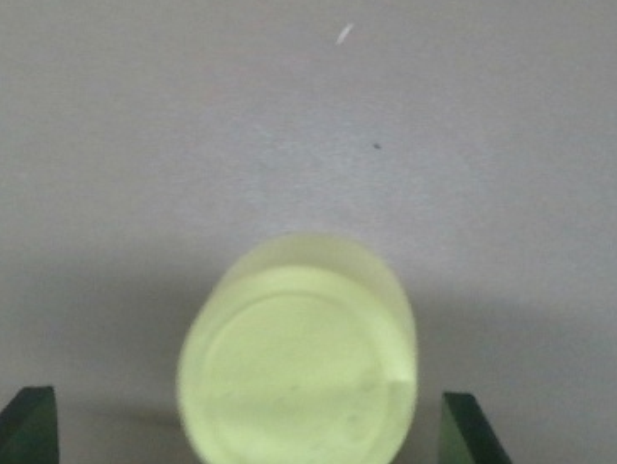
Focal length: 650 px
the yellow cup at (297, 372) depth from viewpoint (millimeters):
153
farther of point (228, 267) and point (385, 442):
point (228, 267)
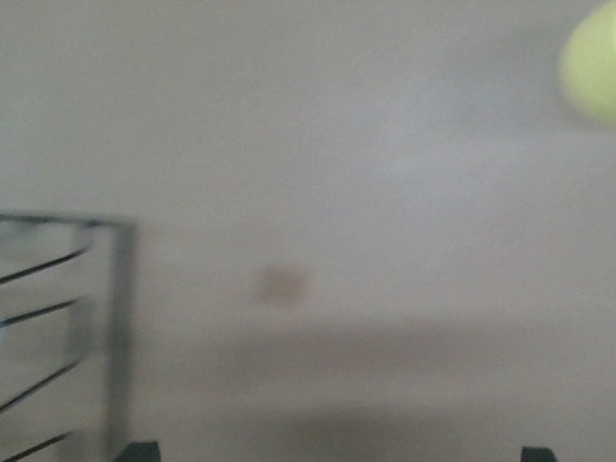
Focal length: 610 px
the rack at (5, 346) depth from viewpoint (millimeters):
429
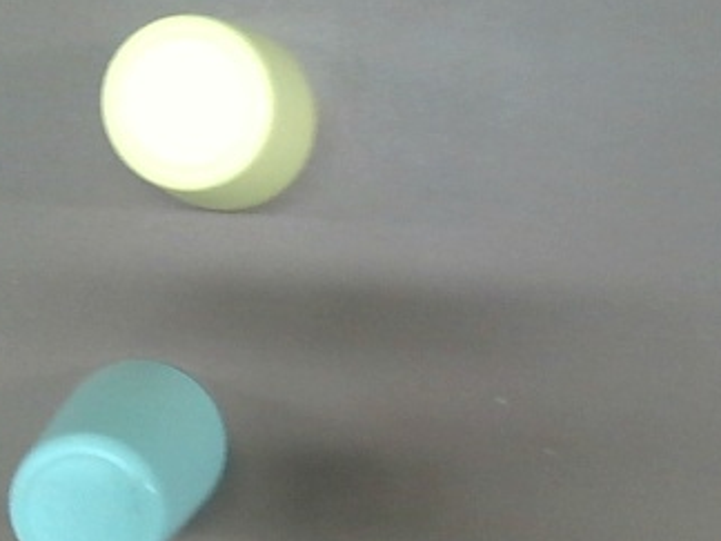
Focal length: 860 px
the mint cup at (110, 482) depth from viewpoint (millimeters):
288
